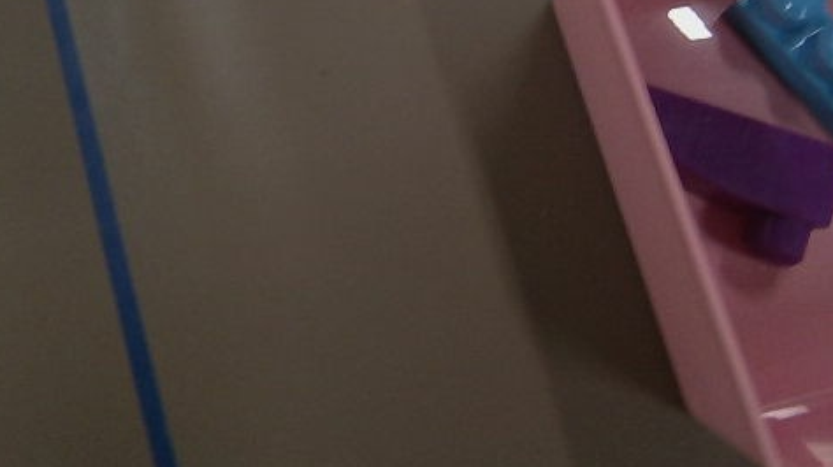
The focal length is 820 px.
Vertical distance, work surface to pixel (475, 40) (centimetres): 0.0
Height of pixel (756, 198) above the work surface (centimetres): 1.9
